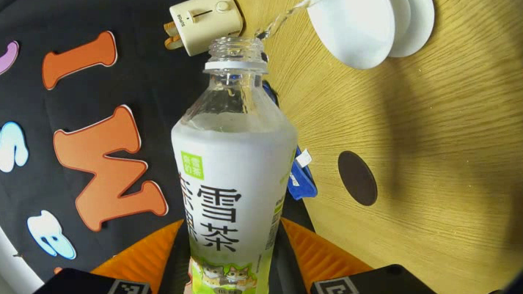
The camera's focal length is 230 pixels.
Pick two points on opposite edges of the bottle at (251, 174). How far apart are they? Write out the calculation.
Actual size ≈ 4.7 cm
Edge pixels: (181, 184), (290, 169)
Size in pixels = √((290 - 181)² + (184 - 169)²) = 110 px
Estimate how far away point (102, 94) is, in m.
0.66
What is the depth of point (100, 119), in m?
0.63
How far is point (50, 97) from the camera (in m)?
0.61
